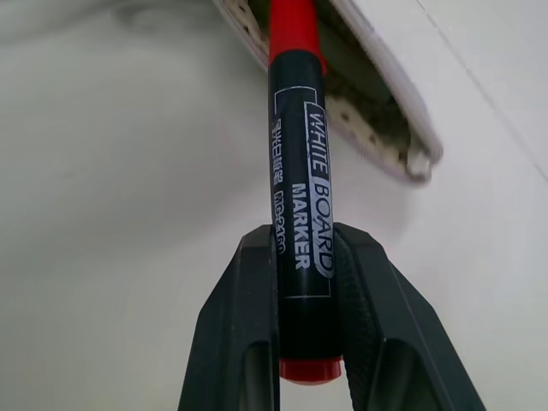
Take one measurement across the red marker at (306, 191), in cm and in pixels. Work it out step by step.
True span: about 1.6 cm
Edge pixels: (270, 193), (330, 190)
Span in the image = sqrt((330 - 270)^2 + (193 - 190)^2) = 60 px
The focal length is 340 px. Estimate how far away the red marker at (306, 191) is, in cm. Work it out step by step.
Distance from the camera = focal length * true span / span in the image = 340 * 1.6 / 60 = 9.1 cm
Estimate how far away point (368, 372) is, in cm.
6.1
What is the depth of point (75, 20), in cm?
17.1
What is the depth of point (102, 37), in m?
0.174
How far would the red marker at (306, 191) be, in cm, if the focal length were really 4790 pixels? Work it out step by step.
Distance from the camera = focal length * true span / span in the image = 4790 * 1.6 / 60 = 127.7 cm
